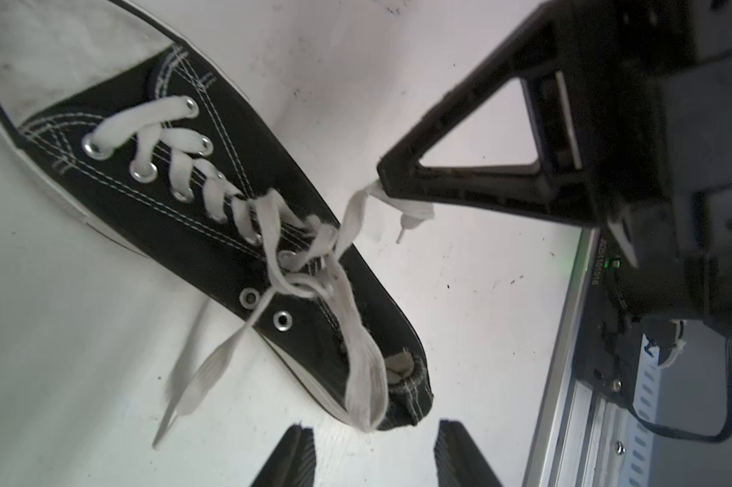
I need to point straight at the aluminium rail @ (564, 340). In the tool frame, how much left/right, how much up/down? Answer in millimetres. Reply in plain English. Aligning the claw with the aluminium rail @ (564, 340) in the gripper's own frame takes 152 mm right and 123 mm down.
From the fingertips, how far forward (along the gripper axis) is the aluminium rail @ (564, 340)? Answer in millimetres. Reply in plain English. The aluminium rail @ (564, 340) lies ahead of the gripper tips, along the gripper axis, by 169 mm.
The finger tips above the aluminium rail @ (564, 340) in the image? No.
